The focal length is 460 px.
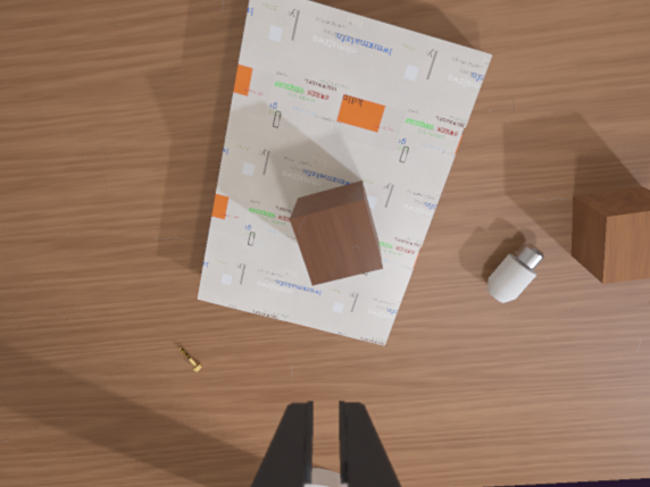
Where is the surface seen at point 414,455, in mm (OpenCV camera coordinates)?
(77, 183, 394)

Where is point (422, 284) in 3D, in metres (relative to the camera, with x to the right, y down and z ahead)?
(0.071, 0.030, 0.333)

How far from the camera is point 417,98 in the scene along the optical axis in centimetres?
26.3

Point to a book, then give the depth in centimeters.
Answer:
(325, 135), 27.4 centimeters

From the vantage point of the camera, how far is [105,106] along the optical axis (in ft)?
0.98

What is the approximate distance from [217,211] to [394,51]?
0.14 m

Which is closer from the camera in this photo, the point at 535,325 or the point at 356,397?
the point at 535,325

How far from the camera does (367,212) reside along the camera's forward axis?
0.807 ft

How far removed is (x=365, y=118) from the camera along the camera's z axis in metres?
0.27

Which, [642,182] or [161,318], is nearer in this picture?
[642,182]

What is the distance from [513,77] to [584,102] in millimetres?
48

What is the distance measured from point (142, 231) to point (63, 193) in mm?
58

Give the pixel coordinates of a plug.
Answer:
[515,274]

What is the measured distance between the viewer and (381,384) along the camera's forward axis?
1.207 ft

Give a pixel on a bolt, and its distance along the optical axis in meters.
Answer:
(191, 360), 0.363 meters

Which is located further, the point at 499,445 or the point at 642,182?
the point at 499,445

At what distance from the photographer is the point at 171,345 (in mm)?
364

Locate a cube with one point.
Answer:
(336,234)

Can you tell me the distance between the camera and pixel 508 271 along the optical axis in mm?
306

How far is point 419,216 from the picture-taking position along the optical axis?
11.38 inches

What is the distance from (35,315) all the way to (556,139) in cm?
39.7
